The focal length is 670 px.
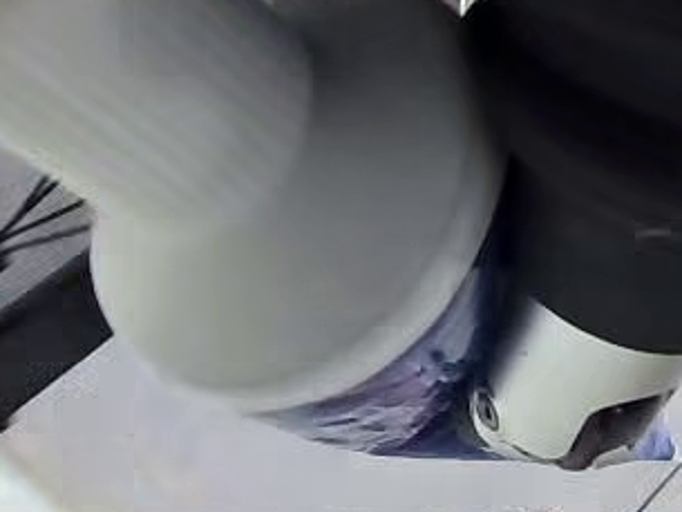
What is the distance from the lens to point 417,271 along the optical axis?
0.078 metres

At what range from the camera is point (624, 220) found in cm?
6.9

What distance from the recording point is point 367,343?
0.080m

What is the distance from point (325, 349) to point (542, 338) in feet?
0.095

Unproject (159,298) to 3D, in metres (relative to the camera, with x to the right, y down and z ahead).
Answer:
(-0.022, 0.005, 0.087)

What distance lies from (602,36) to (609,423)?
0.215 ft

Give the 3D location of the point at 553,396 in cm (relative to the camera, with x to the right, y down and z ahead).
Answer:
(3.1, 2.0, 9.5)

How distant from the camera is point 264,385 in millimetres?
86

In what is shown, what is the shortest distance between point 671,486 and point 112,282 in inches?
32.38

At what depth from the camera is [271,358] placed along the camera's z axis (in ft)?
0.274

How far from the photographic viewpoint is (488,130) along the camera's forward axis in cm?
7.8

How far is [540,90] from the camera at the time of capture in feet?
0.224

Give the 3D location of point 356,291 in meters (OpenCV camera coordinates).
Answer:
(0.002, 0.004, 0.079)

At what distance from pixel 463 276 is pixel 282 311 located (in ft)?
0.071

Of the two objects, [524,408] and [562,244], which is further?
[524,408]

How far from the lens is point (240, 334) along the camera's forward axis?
0.084m

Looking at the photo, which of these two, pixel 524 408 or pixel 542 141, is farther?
pixel 524 408

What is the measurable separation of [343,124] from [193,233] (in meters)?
0.021

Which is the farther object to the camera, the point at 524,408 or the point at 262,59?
the point at 524,408

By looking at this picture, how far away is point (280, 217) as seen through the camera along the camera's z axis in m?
0.080
